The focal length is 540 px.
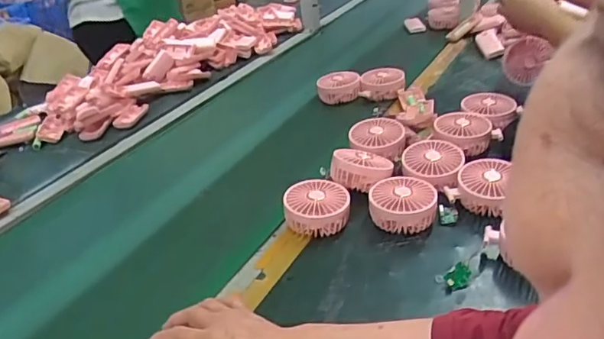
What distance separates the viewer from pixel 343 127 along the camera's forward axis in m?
1.032

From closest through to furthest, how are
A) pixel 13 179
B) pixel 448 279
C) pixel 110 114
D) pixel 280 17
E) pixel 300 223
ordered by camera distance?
pixel 448 279 → pixel 300 223 → pixel 13 179 → pixel 110 114 → pixel 280 17

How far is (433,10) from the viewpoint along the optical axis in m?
1.419

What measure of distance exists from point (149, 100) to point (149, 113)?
0.098 m

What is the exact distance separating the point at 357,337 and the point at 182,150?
2.155 ft

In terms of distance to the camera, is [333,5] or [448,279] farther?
[333,5]

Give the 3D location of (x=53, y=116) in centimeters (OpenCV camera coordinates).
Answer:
(-52.6, -11.2, 113.7)

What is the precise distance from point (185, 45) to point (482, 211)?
0.896m

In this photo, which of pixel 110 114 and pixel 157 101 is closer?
pixel 110 114

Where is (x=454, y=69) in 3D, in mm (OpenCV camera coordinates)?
(326, -215, 1150)

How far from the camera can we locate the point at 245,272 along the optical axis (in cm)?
66.5

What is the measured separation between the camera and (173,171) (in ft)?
3.471

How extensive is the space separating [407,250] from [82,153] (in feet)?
2.137

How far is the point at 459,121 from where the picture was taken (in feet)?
2.777

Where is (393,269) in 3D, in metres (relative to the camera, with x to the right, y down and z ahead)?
(0.111, 0.121, 0.652)

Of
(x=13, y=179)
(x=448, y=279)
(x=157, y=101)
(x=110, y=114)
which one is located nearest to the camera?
(x=448, y=279)

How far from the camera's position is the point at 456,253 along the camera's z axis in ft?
2.188

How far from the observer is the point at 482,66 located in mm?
1151

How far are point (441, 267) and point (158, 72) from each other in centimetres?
86.6

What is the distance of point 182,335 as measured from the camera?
546 millimetres

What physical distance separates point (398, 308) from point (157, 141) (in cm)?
62.8

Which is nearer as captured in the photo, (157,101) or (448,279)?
(448,279)

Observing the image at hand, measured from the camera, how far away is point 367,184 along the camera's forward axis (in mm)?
752
